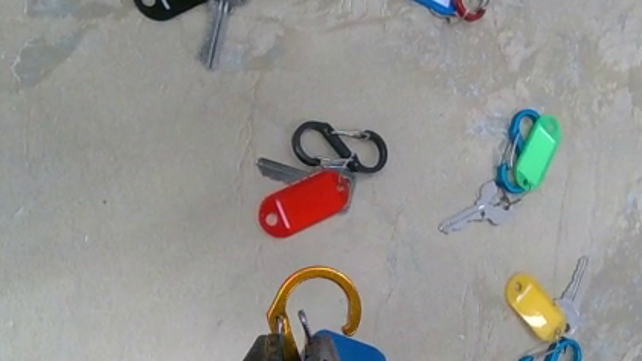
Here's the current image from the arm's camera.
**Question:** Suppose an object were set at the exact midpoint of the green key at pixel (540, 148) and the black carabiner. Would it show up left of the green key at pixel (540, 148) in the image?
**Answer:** Yes

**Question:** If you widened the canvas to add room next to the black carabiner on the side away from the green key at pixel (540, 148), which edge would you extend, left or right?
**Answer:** Left

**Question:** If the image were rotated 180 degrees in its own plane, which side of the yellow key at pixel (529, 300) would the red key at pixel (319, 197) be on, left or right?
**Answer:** Right

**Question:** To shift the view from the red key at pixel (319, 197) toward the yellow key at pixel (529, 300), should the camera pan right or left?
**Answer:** Right

